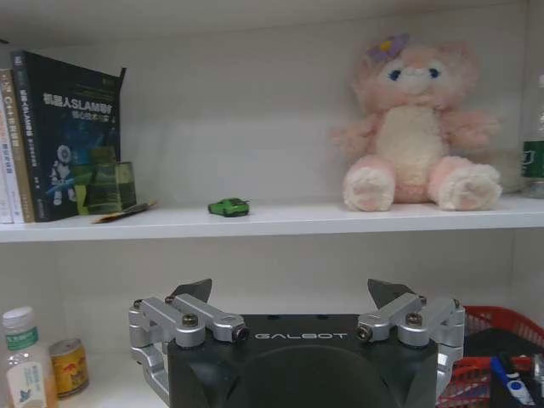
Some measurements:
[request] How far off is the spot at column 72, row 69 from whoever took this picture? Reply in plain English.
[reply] 0.562 m from the camera.
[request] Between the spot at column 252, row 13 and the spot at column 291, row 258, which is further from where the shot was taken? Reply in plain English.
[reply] The spot at column 291, row 258 is more distant.
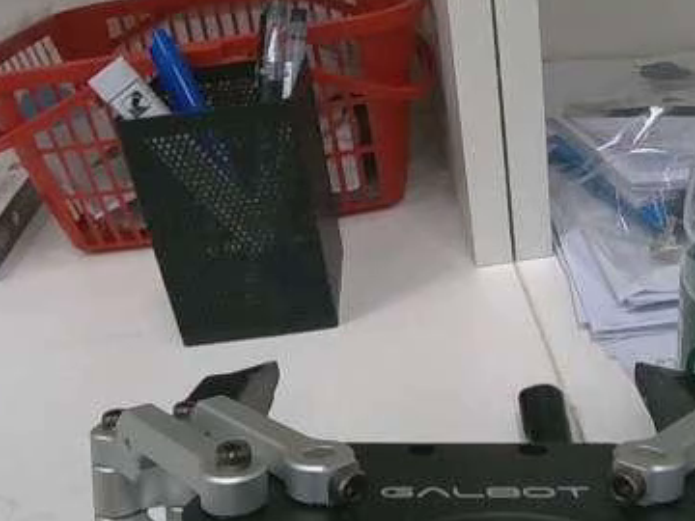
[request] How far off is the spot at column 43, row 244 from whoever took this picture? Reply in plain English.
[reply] 0.478 m from the camera.
